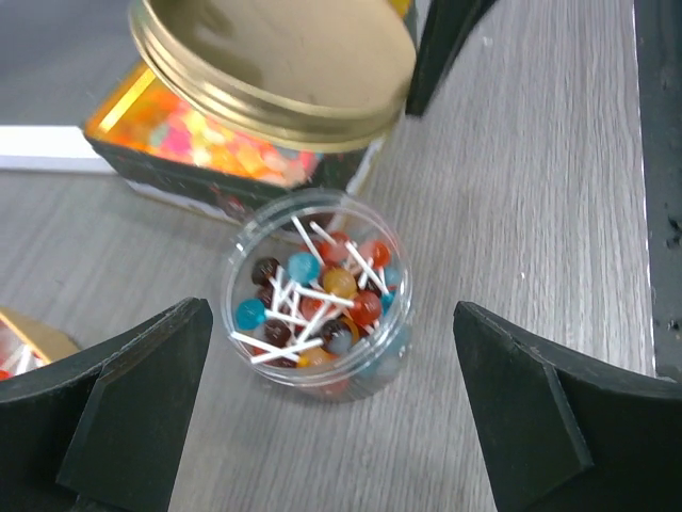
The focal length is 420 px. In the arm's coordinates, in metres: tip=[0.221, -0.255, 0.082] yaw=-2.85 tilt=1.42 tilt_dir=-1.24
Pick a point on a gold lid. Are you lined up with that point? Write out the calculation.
Gold lid: pixel (311, 75)
Going straight down, the gripper lands at: (345, 330)
Error right in the image ≈ 0.012 m (measured parallel to the ground, though from here the point appears left of the landing spot)
Error up in the image ≈ 0.035 m
Image right, in the arm's axes = (cos(yaw), sin(yaw)) = (cos(-2.85), sin(-2.85)) = (-0.958, -0.287)
Image up, in the arm's axes = (-sin(yaw), cos(yaw)) = (0.287, -0.958)
Move = error right × image right + error up × image up = 0.012 × (-0.958, -0.287) + 0.035 × (0.287, -0.958) = (-0.001, -0.037) m
New position = tip + move = (0.221, -0.255) + (-0.001, -0.037) = (0.220, -0.292) m
Distance to move = √((-0.001)² + (-0.037)²) = 0.037 m
Lined up (within 0.02 m)? 0.037 ≥ 0.02, so no
